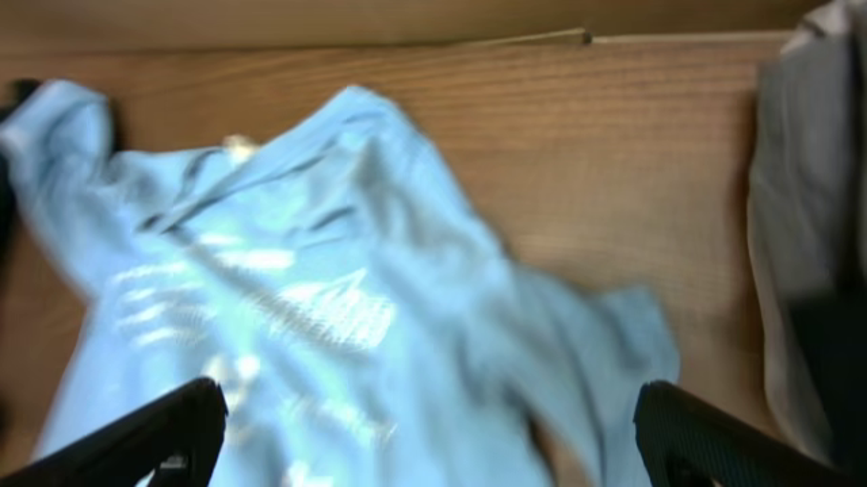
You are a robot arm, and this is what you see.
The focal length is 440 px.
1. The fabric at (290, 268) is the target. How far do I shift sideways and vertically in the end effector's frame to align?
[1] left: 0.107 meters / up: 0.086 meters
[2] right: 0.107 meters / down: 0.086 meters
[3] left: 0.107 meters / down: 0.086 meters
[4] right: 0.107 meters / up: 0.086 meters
3
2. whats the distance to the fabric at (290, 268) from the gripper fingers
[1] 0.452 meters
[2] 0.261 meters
2
